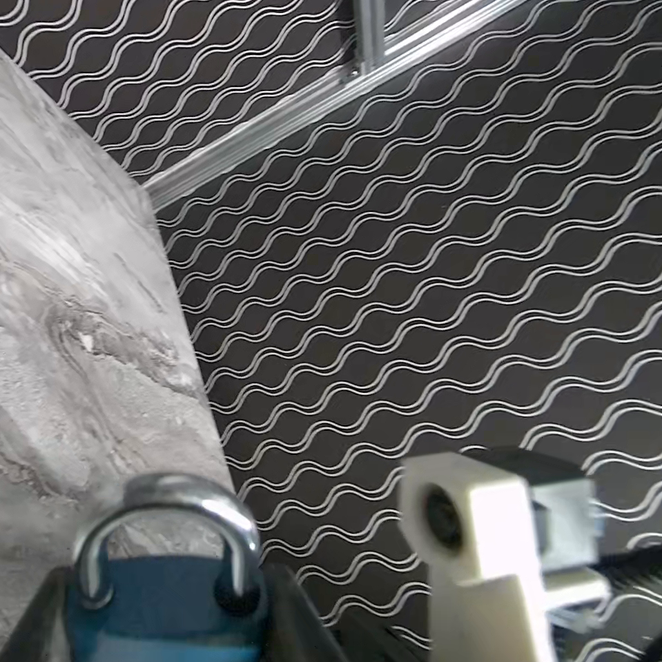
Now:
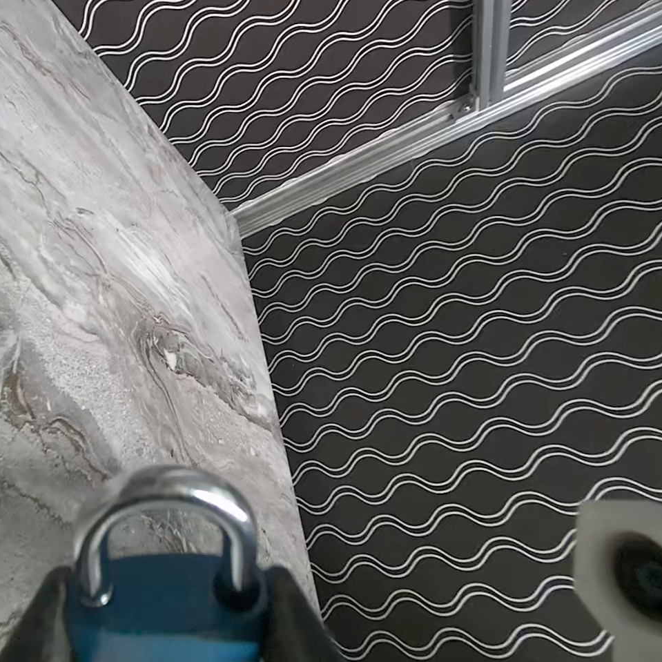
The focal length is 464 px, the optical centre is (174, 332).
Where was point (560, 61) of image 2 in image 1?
[431, 26]
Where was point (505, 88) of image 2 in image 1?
[386, 53]
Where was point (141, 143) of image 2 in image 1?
[37, 121]
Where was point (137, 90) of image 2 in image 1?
[28, 64]
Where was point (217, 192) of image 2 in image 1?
[126, 166]
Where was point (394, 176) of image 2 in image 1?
[294, 141]
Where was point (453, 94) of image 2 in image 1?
[342, 60]
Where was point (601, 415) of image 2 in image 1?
[477, 348]
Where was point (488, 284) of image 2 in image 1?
[381, 239]
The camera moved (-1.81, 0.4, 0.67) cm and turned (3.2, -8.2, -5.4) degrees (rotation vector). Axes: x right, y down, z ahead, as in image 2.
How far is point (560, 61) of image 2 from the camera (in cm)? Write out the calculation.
Match in image 1: (431, 26)
Lens distortion: small, but non-square pixels can throw off triangulation
Estimated depth ≈ 62.1 cm
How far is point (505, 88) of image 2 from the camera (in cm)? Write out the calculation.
Match in image 1: (386, 53)
Lens distortion: small, but non-square pixels can throw off triangulation
Estimated depth ≈ 64.6 cm
